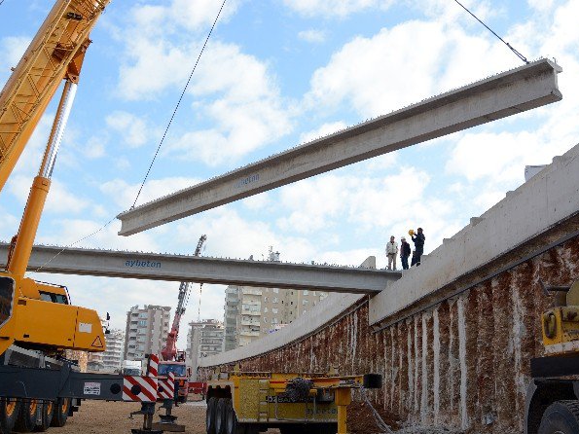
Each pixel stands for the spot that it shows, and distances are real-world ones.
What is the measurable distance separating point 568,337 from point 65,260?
25256 millimetres

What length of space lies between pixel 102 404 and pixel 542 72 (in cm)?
2826

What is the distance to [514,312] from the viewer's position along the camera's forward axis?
1339 centimetres

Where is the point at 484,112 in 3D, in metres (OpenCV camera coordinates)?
(6.16, -3.31, 20.02)

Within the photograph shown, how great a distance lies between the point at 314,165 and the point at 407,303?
7.22m

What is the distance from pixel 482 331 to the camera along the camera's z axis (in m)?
14.8

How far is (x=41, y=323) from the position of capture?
13.7 m

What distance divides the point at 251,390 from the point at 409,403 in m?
6.60

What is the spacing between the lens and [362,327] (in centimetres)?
2695

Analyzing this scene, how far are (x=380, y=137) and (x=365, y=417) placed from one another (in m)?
9.81

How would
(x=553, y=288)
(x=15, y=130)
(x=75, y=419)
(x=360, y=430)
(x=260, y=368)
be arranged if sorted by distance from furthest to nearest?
(x=260, y=368) → (x=75, y=419) → (x=360, y=430) → (x=15, y=130) → (x=553, y=288)

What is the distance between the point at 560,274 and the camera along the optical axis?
12.2 meters

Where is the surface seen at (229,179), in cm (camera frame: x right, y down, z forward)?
(-267, -166, 2811)

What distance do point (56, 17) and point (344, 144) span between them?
42.7ft

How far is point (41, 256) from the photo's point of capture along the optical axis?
27.7 m

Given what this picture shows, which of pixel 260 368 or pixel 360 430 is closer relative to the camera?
pixel 360 430

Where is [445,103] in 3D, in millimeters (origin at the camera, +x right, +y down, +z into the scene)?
(5211, -3794, 21167)

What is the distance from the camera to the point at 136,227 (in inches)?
1214

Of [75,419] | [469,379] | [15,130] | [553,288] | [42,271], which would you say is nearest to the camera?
[553,288]

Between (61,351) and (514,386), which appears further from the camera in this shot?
(61,351)

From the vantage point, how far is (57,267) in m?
27.6

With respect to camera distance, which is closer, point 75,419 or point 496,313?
point 496,313

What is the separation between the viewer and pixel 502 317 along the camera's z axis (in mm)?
13874
